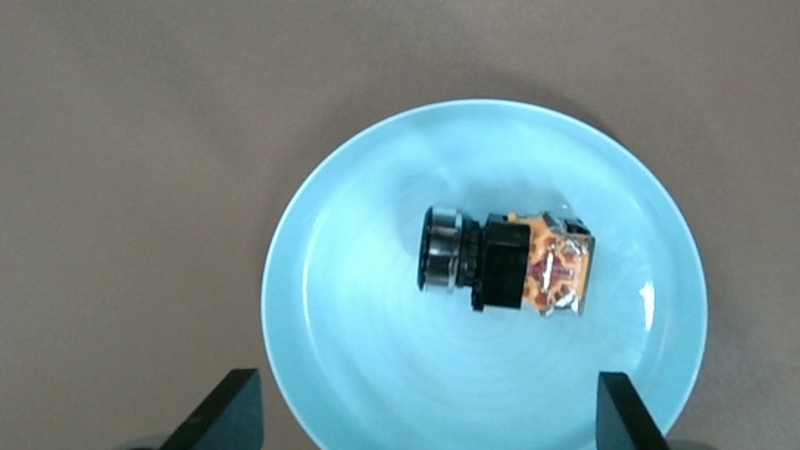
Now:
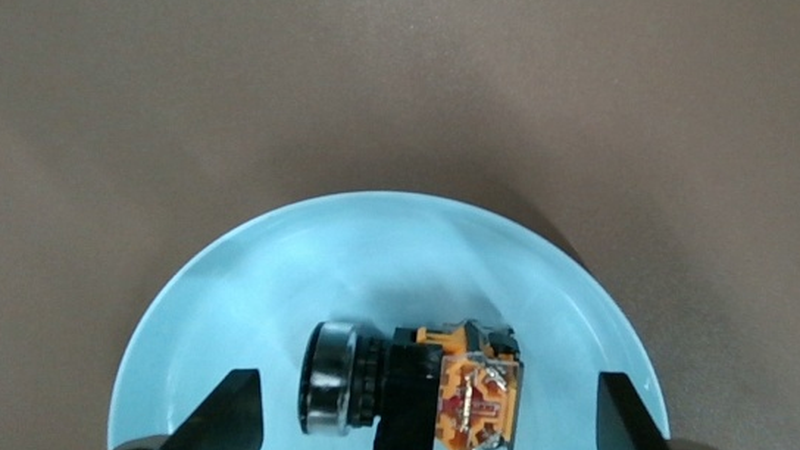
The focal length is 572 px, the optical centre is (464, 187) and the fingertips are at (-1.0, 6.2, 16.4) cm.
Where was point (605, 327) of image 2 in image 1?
[655, 214]
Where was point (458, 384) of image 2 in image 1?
[542, 253]
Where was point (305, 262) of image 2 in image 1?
[414, 159]
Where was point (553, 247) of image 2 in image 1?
[616, 145]
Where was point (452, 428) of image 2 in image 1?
[536, 288]
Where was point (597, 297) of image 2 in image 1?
[651, 189]
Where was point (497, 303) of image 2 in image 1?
[569, 196]
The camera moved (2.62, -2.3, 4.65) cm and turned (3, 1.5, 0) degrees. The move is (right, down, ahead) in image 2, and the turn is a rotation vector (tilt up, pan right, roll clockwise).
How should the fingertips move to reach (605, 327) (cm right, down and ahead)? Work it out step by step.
Same point in image 1: (655, 214)
Lens distortion: small
Without the rotation = (655, 214) rotated by (-3, -1.5, 0) degrees = (639, 244)
Shift in y = 244 − 327 = -83 px
Pixels from centre = 244 − 187 = 57 px
Depth = (focal length × move down − pixels from centre × move ahead) / shift = (572 × (-2.3) − 57 × 4.65) / (-83) = (-1315.6 − 265.05) / (-83) = -1580.65 / (-83) = 19.0 cm
Right of the camera = (x − centre x) × depth / focal length = (605 − 464) × 19.0 / 572 = 4.7 cm
Down from the camera = (y − centre y) × depth / focal length = (327 − 187) × 19.0 / 572 = 4.7 cm
From the fingertips = (right, down, depth) − fingertips = (4.7, 4.7, 19.0) − (-1.0, 6.2, 16.4) = (5.7, -1.5, 2.6) cm
Between the fingers? no
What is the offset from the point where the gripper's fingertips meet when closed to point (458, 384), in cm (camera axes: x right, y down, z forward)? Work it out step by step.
Same point in image 1: (542, 253)
Lens distortion: small
Without the rotation = (542, 253) rotated by (-3, -1.5, 0) degrees = (527, 283)
Shift in y = 283 − 384 = -101 px
Pixels from centre = 283 − 187 = 96 px
Depth = (focal length × move down − pixels from centre × move ahead) / shift = (572 × (-2.3) − 96 × 4.65) / (-101) = (-1315.6 − 446.4) / (-101) = -1762 / (-101) = 17.4 cm
Right of the camera = (x − centre x) × depth / focal length = (458 − 464) × 17.4 / 572 = -0.2 cm
Down from the camera = (y − centre y) × depth / focal length = (384 − 187) × 17.4 / 572 = 6.0 cm
From the fingertips = (right, down, depth) − fingertips = (-0.2, 6.0, 17.4) − (-1.0, 6.2, 16.4) = (0.8, -0.2, 1.0) cm
Between the fingers? maybe
